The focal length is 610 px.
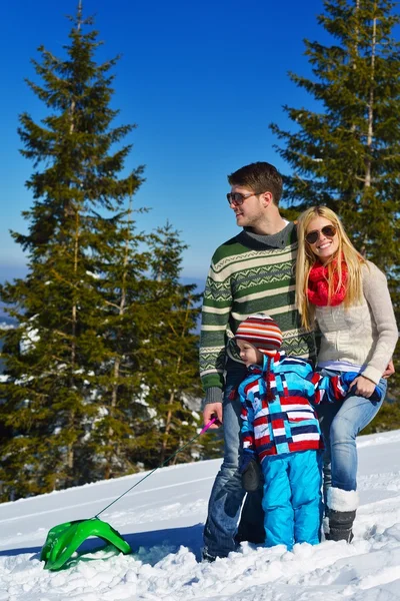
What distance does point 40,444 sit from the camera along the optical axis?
14828 mm

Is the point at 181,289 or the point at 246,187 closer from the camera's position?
the point at 246,187

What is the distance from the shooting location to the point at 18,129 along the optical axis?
57.0ft

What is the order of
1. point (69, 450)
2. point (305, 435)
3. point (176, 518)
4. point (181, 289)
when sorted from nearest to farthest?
point (305, 435)
point (176, 518)
point (69, 450)
point (181, 289)

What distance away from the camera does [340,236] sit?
306cm

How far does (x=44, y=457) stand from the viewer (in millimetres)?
14859

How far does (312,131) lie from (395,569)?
13794 mm

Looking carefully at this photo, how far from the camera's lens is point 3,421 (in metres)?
16.2

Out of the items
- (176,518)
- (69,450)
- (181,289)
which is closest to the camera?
(176,518)

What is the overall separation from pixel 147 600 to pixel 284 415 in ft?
3.37

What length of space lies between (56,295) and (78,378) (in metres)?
2.12

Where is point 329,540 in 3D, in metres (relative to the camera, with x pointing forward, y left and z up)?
(2.86, -0.61, -1.13)

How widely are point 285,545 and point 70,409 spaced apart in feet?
40.9

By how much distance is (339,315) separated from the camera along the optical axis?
2984 mm

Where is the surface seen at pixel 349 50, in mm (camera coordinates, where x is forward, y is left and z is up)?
(15852, -3914, 6533)

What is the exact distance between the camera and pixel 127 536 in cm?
416

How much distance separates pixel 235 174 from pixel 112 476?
535 inches

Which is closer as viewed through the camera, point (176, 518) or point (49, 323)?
point (176, 518)

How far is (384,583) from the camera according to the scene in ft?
7.52

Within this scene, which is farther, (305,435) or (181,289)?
(181,289)

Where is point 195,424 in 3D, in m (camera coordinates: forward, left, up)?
(17.22, 0.13, -3.51)

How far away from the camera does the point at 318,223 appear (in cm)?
306

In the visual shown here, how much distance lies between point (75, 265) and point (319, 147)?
22.7 feet
